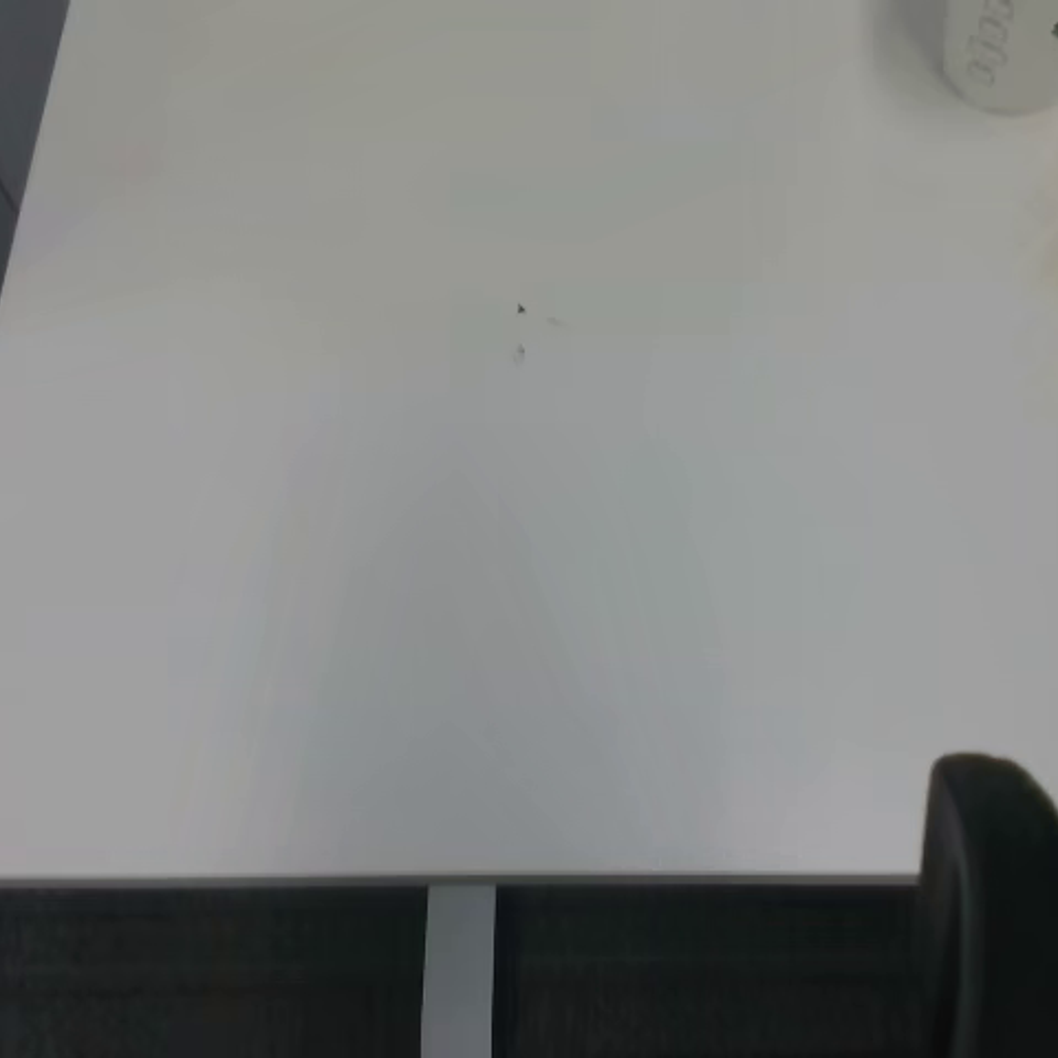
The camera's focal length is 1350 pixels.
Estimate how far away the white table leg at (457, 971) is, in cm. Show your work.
Real span ≈ 6.9 cm
Endpoints: (425, 971), (493, 972)
Span in pixels = √((493 - 425)² + (972 - 971)²) = 68 px
Distance from the camera = focal length × real span / span in pixels = 1350 × 6.9 / 68 = 137.0 cm
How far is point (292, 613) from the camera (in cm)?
51.0
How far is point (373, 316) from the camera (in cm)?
57.0
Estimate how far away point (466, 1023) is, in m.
1.331
